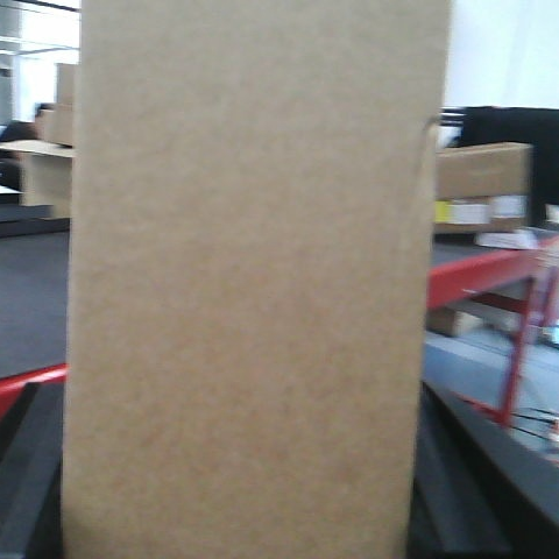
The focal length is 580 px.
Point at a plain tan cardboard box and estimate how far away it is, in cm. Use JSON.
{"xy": [250, 281], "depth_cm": 7.3}
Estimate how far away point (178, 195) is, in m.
0.07
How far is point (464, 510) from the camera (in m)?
0.07
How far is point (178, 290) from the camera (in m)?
0.07
